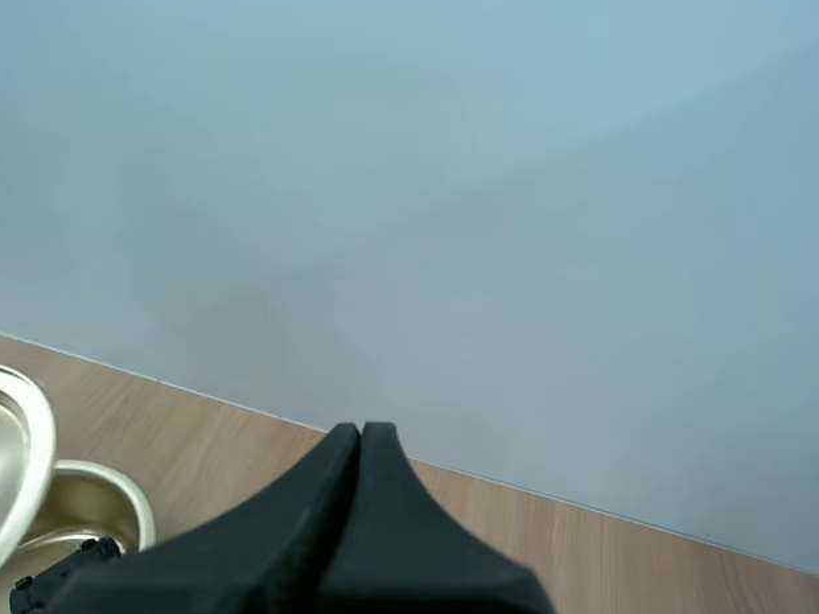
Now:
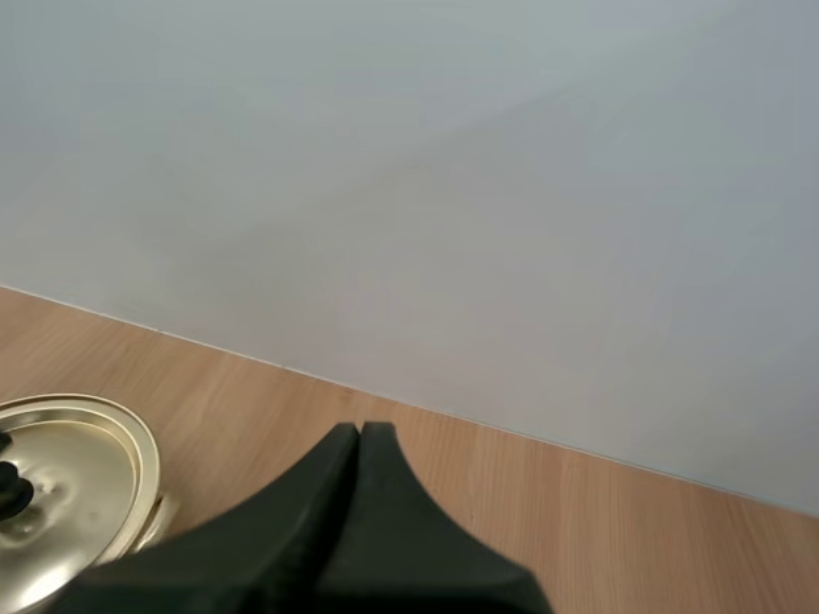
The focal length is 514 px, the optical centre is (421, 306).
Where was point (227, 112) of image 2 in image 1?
[228, 182]
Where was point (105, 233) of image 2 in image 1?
[107, 288]
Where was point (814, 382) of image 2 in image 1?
[800, 443]
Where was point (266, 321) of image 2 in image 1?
[263, 374]
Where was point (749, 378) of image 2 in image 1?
[737, 438]
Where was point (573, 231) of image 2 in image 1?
[561, 298]
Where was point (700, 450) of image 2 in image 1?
[692, 506]
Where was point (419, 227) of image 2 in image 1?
[412, 291]
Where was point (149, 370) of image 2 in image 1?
[147, 421]
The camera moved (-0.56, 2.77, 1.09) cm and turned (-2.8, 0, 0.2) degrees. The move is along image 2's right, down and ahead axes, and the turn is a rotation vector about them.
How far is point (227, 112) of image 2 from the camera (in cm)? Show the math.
Same point in image 1: (228, 182)
Lens distortion: small
With the camera's turn undone = (228, 182) rotated by (2.8, 0, -0.2) degrees = (225, 156)
Disparity in y = 156 - 112 = 44 px
Pixels from centre = 156 - 306 = -150 px
Depth = (focal length * move down - pixels from centre * move ahead) / disparity = (514 * 2.77 - (-150) * 1.09) / 44 = (1423.78 - (-163.5)) / 44 = 1587.28 / 44 = 36.1 cm
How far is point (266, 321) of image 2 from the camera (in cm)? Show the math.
Same point in image 1: (263, 374)
Lens distortion: small
With the camera's turn undone = (263, 374) rotated by (2.8, 0, -0.2) degrees = (264, 349)
Disparity in y = 349 - 321 = 28 px
Pixels from centre = 349 - 306 = 43 px
Depth = (focal length * move down - pixels from centre * move ahead) / disparity = (514 * 2.77 - 43 * 1.09) / 28 = (1423.78 - 46.87) / 28 = 1376.91 / 28 = 49.2 cm
